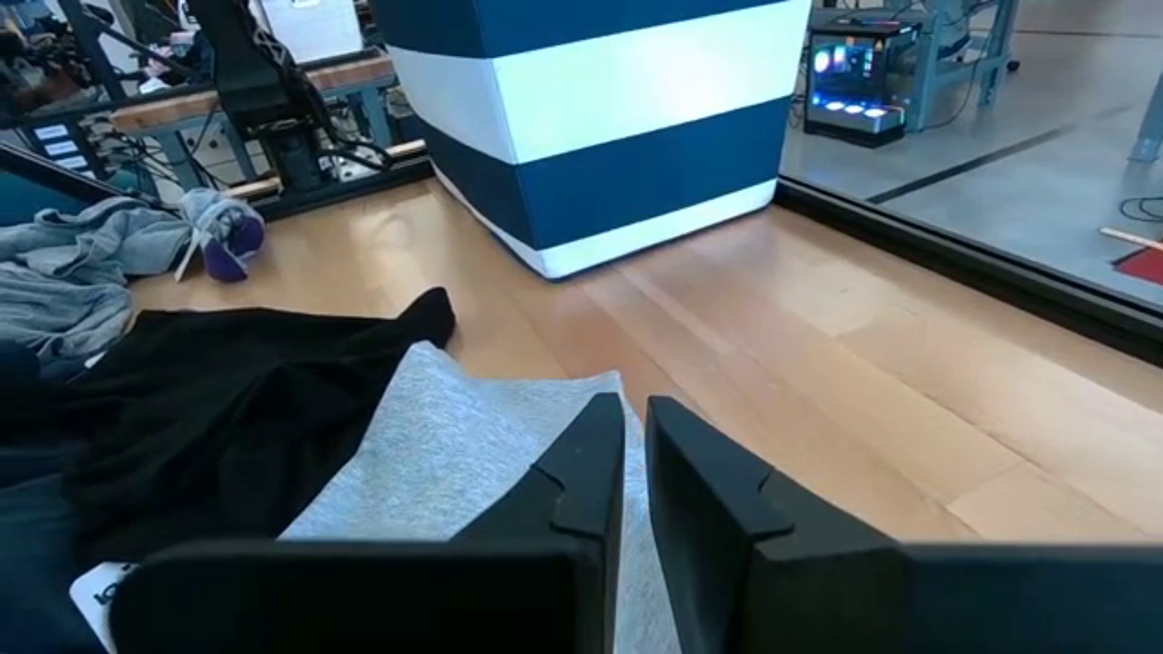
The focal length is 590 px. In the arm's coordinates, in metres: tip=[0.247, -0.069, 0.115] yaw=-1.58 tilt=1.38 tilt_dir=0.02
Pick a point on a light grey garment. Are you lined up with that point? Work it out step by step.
Light grey garment: at (455, 453)
Where the gripper would land if lowered vertically: below the image
Offset right in the image ≈ -0.079 m
Offset up in the image ≈ 0.101 m
Image right, in the arm's axes = (cos(yaw), sin(yaw)) = (cos(-1.58), sin(-1.58)) = (-0.009, -1.000)
Image up, in the arm's axes = (-sin(yaw), cos(yaw)) = (1.000, -0.009)
Move = offset right × image right + offset up × image up = -0.079 × (-0.009, -1.000) + 0.101 × (1.000, -0.009) = (0.102, 0.078) m
Target = tip + move = (0.247, -0.069) + (0.102, 0.078) = (0.349, 0.009) m
Distance to move = √(0.102² + 0.078²) = 0.128 m
Lined up (within 0.02 m)? 0.128 ≥ 0.02, so no
